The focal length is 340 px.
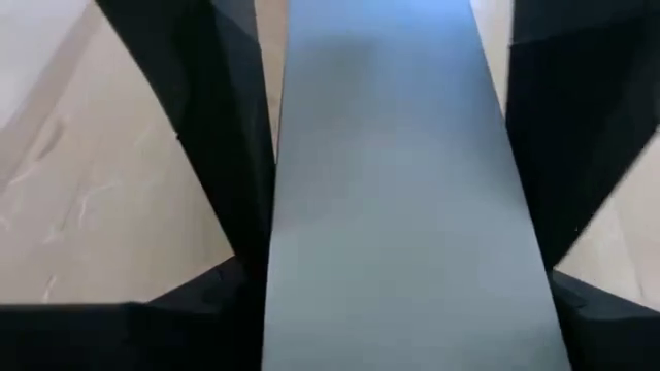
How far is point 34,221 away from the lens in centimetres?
11.1

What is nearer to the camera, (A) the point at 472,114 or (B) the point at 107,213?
(A) the point at 472,114

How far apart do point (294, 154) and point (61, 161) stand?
4.18 inches

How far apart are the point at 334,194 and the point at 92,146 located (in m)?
0.112

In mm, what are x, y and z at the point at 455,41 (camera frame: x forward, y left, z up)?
(82, -30, 37)

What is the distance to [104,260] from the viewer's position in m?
0.106

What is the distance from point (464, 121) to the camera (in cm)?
7.4

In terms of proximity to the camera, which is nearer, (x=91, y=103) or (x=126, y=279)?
(x=126, y=279)

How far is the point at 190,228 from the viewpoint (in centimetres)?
11.2

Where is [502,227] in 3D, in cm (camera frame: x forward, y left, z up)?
(6.5, -3.3, -0.7)

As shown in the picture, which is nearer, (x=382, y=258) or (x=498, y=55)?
(x=382, y=258)

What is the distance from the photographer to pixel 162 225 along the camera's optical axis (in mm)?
112

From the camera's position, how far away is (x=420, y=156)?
0.233ft

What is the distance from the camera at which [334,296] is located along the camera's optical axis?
61 mm

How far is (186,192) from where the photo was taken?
119 mm

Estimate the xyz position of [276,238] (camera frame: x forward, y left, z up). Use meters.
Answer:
(0.065, 0.011, -0.010)

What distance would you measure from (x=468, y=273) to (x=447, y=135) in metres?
0.029

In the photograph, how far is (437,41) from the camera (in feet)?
0.270

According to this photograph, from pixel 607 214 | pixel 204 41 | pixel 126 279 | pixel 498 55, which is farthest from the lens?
pixel 498 55

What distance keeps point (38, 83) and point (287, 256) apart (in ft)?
0.491

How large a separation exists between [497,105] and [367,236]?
0.043 m

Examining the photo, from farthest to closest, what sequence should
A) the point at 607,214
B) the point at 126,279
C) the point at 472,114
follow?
the point at 607,214, the point at 126,279, the point at 472,114

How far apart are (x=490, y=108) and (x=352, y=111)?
0.102 feet
